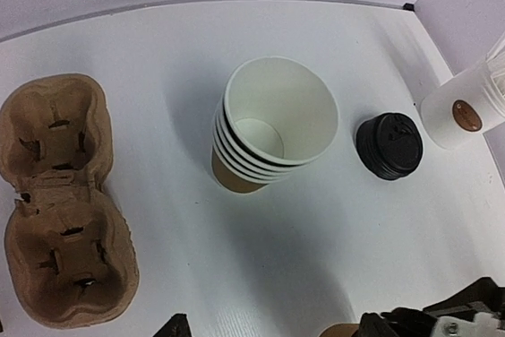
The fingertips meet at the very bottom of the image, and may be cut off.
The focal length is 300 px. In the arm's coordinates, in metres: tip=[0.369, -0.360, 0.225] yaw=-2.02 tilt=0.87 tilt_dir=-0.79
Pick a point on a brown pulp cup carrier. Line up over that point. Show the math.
Brown pulp cup carrier: pixel (63, 206)
Going straight down, the gripper lands at: (198, 297)
Error right in the image ≈ -0.125 m
Error up in the image ≈ 0.062 m
Image right, in the arm's axes = (cos(yaw), sin(yaw)) = (cos(-2.02), sin(-2.02)) = (-0.434, -0.901)
Image up, in the arm's axes = (-sin(yaw), cos(yaw)) = (0.901, -0.434)
Move = error right · image right + error up · image up = -0.125 · (-0.434, -0.901) + 0.062 · (0.901, -0.434) = (0.110, 0.086) m
Target = tip + move = (0.369, -0.360) + (0.110, 0.086) = (0.479, -0.274) m
Length of the move = √(0.110² + 0.086²) = 0.140 m
Lined up before the move (within 0.02 m)? 0.140 ≥ 0.02, so no
